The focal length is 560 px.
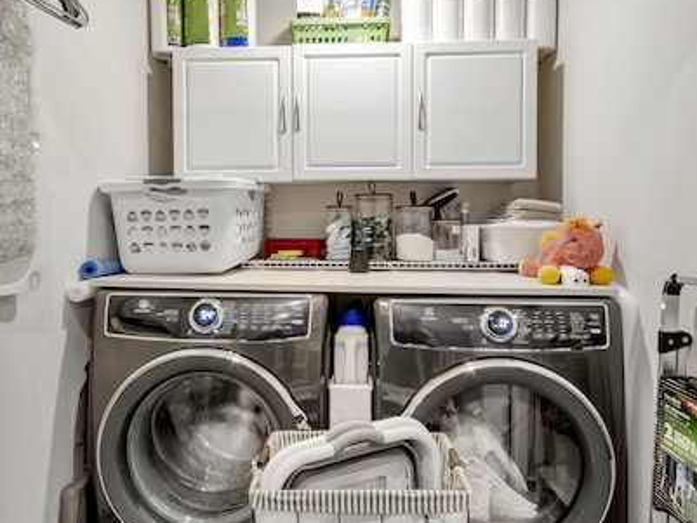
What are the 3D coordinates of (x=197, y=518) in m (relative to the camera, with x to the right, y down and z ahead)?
(-0.45, 0.76, 1.63)

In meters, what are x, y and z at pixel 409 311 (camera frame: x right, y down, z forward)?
(0.18, 0.15, 1.62)

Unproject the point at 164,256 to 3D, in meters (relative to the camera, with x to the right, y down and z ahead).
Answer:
(-0.61, -0.02, 1.85)

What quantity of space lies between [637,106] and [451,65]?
816 mm

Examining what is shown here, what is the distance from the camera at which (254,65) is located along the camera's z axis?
2.30 m

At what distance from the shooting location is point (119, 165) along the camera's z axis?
2056 millimetres

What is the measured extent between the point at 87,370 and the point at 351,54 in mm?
1531

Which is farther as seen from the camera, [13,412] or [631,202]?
[631,202]

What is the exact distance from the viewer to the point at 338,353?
165 cm

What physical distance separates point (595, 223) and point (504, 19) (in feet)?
3.08

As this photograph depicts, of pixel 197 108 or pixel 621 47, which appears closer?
pixel 621 47

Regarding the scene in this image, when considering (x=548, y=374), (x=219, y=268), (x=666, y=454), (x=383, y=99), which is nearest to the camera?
(x=666, y=454)

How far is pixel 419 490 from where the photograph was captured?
1194 millimetres

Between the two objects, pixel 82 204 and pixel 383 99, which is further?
pixel 383 99

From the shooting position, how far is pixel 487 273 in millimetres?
2108

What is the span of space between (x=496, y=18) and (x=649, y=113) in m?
0.99

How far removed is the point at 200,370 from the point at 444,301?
0.73m

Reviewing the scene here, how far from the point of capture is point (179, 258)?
184cm

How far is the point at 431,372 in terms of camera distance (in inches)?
61.8

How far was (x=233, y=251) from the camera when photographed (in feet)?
6.38

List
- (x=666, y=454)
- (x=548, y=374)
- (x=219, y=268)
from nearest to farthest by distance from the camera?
1. (x=666, y=454)
2. (x=548, y=374)
3. (x=219, y=268)

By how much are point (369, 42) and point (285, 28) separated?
519mm

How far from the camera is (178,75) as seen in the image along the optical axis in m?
2.31
